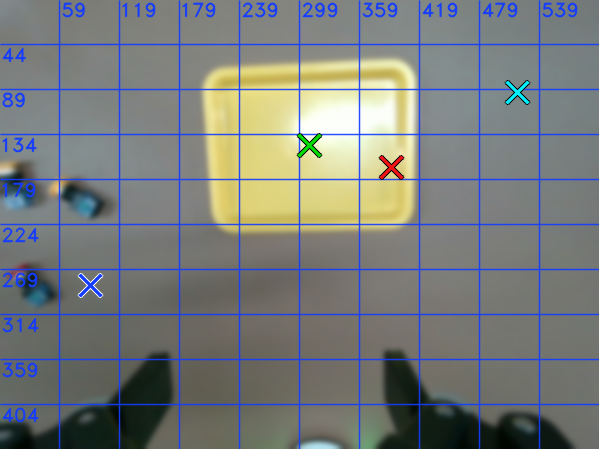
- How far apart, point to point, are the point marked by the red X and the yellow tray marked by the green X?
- approximately 5.6 in
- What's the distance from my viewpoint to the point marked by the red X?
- approximately 23.8 in
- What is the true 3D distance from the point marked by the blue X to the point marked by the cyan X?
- approximately 32.0 in
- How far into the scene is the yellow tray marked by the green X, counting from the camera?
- approximately 23.8 in
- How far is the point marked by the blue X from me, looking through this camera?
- approximately 26.5 in
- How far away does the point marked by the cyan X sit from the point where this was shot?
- approximately 22.4 in
